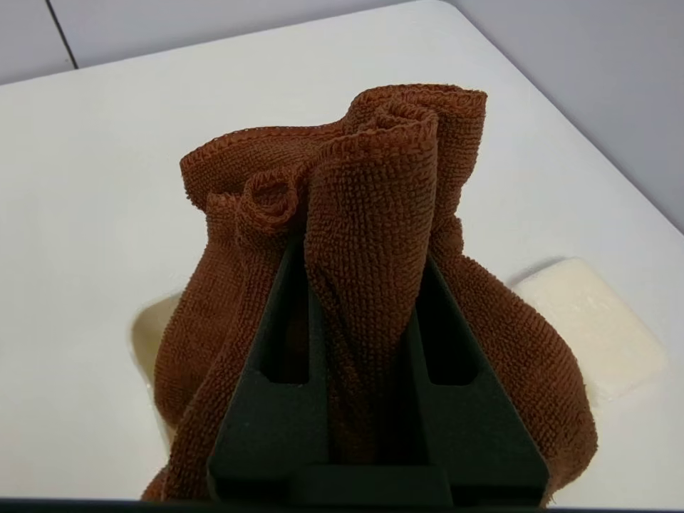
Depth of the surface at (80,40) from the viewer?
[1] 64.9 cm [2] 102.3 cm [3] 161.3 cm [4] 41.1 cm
4
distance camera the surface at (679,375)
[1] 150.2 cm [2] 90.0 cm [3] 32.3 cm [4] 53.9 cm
3
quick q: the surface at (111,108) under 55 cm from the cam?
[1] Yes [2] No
1
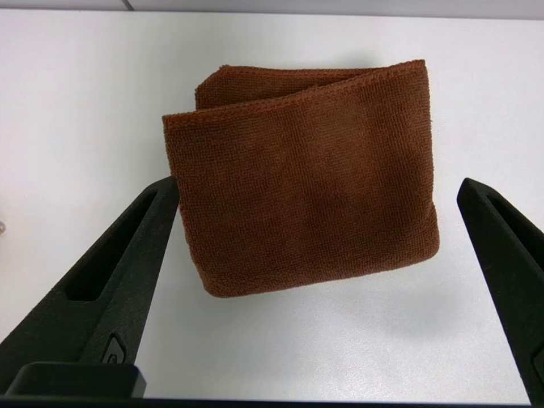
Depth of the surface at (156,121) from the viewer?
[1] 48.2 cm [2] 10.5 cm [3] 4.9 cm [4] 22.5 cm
4
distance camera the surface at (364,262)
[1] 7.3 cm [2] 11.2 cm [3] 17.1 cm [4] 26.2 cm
3
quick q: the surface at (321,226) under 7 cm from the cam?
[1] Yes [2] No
2
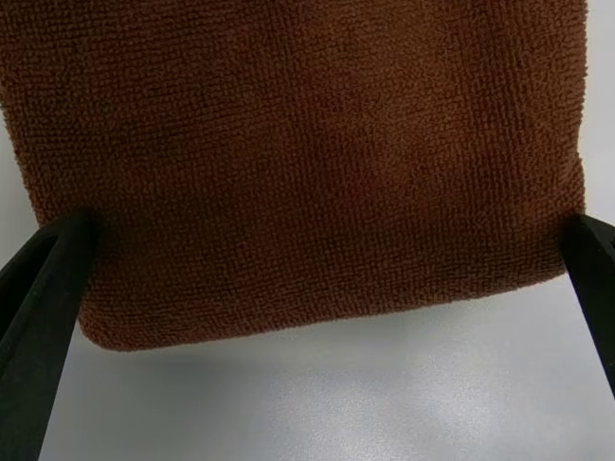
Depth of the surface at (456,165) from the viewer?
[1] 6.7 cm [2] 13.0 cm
2
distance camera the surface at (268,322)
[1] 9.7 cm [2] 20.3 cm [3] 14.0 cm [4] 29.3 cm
3
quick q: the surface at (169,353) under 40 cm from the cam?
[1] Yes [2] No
1
